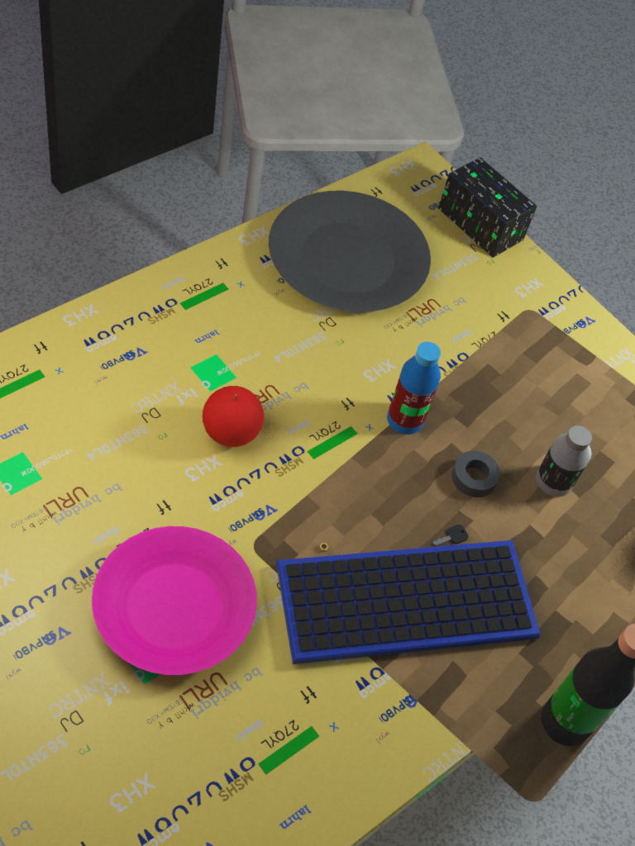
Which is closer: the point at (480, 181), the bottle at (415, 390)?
the bottle at (415, 390)
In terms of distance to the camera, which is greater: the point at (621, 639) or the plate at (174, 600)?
the plate at (174, 600)
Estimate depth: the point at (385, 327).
approximately 1.64 metres
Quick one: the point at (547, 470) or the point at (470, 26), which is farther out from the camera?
the point at (470, 26)
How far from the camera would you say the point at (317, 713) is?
approximately 1.29 metres
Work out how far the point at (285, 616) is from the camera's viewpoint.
approximately 1.35 metres
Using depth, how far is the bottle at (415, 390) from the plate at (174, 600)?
approximately 0.40 metres
